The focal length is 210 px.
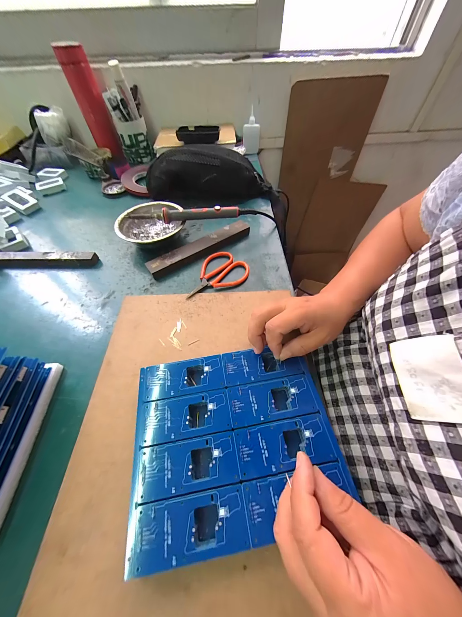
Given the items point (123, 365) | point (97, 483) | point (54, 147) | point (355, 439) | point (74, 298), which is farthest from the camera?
point (54, 147)

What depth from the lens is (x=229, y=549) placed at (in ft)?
0.533

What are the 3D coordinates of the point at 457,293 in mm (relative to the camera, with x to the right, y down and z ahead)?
(165, -11, 152)

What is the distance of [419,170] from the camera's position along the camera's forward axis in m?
0.686

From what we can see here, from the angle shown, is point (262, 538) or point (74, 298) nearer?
point (262, 538)

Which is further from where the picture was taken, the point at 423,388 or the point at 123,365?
the point at 123,365

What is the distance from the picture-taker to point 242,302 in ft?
1.065

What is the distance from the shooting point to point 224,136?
0.577 m

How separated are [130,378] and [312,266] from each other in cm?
96.5

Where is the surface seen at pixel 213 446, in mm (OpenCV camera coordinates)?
(-17, 133, 202)

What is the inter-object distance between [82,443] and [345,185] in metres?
0.957

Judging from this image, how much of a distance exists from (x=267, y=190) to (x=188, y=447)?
1.707ft

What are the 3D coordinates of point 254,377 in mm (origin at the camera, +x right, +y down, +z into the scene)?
(27, 79, 240)

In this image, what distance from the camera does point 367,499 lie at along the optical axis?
0.672 feet

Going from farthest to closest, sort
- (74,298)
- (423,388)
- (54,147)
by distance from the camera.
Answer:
(54,147) > (74,298) > (423,388)

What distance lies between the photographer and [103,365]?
0.886ft

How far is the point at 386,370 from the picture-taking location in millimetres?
178

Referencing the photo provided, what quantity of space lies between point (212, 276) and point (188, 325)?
98 mm

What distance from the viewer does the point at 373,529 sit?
0.424 ft

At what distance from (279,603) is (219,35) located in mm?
903

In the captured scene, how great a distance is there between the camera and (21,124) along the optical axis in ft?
1.993

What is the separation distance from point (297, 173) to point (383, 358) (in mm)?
760
